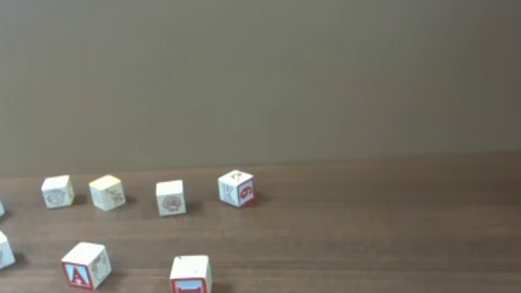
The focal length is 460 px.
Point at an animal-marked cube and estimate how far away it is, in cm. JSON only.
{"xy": [84, 262], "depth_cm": 40.7}
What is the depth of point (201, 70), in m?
0.57
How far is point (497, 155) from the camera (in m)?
0.57
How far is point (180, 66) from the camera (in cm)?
57.7
